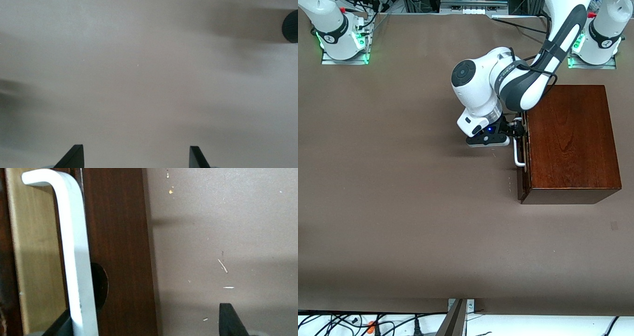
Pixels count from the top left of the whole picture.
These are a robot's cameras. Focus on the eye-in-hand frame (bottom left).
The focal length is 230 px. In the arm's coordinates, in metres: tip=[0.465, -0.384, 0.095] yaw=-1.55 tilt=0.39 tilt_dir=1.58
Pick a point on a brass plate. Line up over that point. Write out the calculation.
Brass plate: pixel (32, 243)
Going straight down, the gripper lands at: (192, 268)
Gap right in the picture ≈ -0.055 m
Gap up in the picture ≈ 0.052 m
Picture right, in the arm's axes = (cos(yaw), sin(yaw)) = (cos(-1.55), sin(-1.55)) = (0.021, -1.000)
Picture up, in the arm's axes = (-sin(yaw), cos(yaw)) = (1.000, 0.021)
Move = gap right * picture right + gap up * picture up = -0.055 * (0.021, -1.000) + 0.052 * (1.000, 0.021) = (0.051, 0.056) m
Goal = tip + move = (0.465, -0.384) + (0.051, 0.056) = (0.516, -0.328) m
Length of the move = sqrt(0.051^2 + 0.056^2) = 0.076 m
Lined up before moving (within 0.02 m)? 0.076 >= 0.02, so no
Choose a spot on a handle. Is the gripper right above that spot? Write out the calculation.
Handle: pixel (70, 249)
Going straight down, the gripper lands at: (192, 268)
Gap right in the picture ≈ -0.025 m
Gap up in the picture ≈ 0.051 m
Picture right, in the arm's axes = (cos(yaw), sin(yaw)) = (cos(-1.55), sin(-1.55)) = (0.021, -1.000)
Picture up, in the arm's axes = (-sin(yaw), cos(yaw)) = (1.000, 0.021)
Move = gap right * picture right + gap up * picture up = -0.025 * (0.021, -1.000) + 0.051 * (1.000, 0.021) = (0.050, 0.026) m
Goal = tip + move = (0.465, -0.384) + (0.050, 0.026) = (0.515, -0.358) m
Length of the move = sqrt(0.050^2 + 0.026^2) = 0.056 m
Lined up (within 0.02 m)? 0.056 >= 0.02, so no
